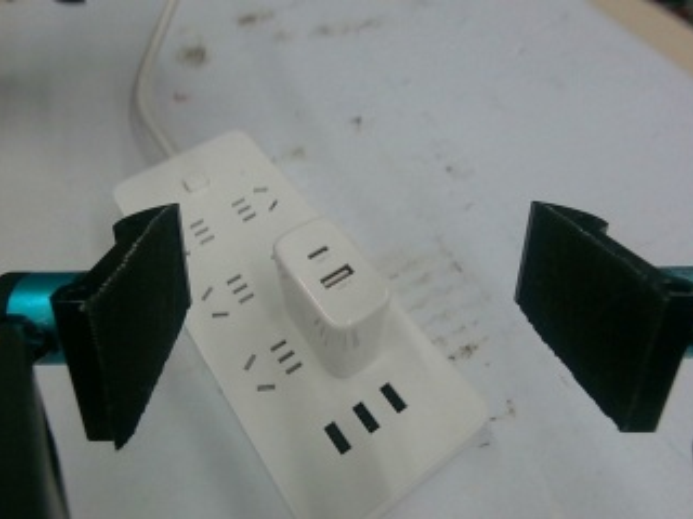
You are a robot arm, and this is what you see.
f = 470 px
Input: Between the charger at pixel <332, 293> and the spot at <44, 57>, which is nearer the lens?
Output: the charger at pixel <332, 293>
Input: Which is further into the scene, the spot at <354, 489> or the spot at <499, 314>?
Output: the spot at <499, 314>
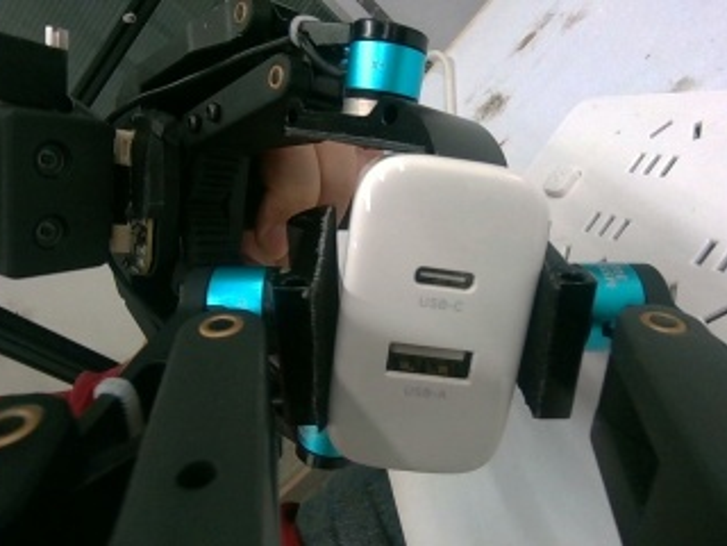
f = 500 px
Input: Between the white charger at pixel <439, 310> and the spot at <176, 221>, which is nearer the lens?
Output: the white charger at pixel <439, 310>
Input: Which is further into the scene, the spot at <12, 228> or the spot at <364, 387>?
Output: the spot at <12, 228>
